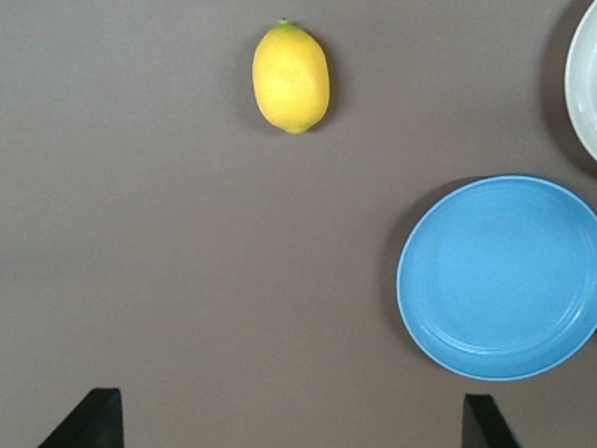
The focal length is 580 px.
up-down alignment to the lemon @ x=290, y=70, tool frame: up 14.0 centimeters
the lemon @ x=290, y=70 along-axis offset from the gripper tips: 30.3 centimeters
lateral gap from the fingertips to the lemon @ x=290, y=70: left 2.1 centimeters
